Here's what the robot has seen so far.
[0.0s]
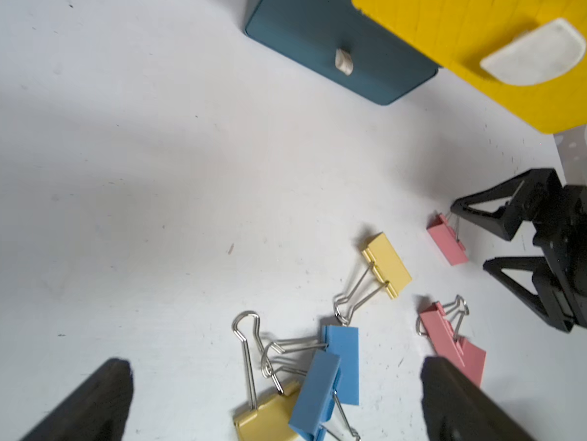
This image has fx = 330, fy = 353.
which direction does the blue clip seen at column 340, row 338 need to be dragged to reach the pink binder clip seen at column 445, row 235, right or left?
right
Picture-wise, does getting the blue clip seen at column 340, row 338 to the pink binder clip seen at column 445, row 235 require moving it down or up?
up
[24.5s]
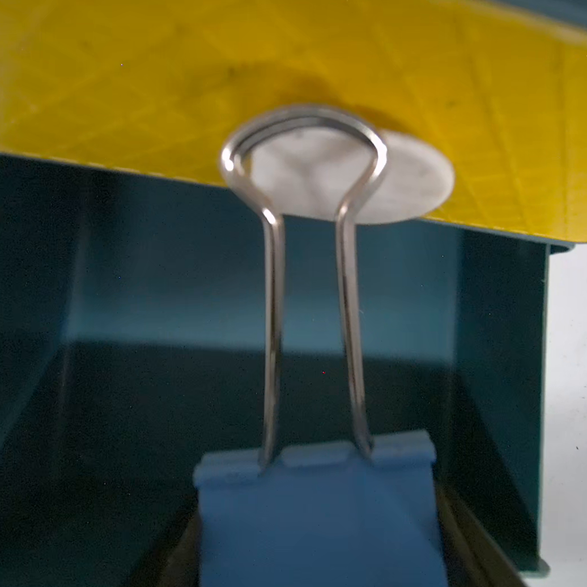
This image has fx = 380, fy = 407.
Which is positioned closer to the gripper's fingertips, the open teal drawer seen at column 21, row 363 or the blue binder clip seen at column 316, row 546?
the blue binder clip
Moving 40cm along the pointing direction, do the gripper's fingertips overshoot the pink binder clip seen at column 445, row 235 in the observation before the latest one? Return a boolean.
true
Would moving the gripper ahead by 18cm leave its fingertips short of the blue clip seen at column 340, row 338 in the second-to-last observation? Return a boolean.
false
